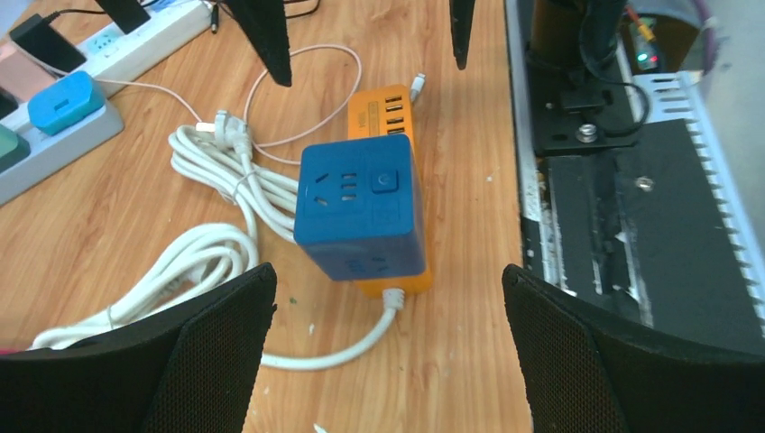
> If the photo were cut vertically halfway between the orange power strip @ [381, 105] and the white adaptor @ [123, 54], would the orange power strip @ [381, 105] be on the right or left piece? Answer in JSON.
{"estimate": "right"}
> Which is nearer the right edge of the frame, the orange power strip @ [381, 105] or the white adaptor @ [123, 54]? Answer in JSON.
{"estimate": "the orange power strip"}
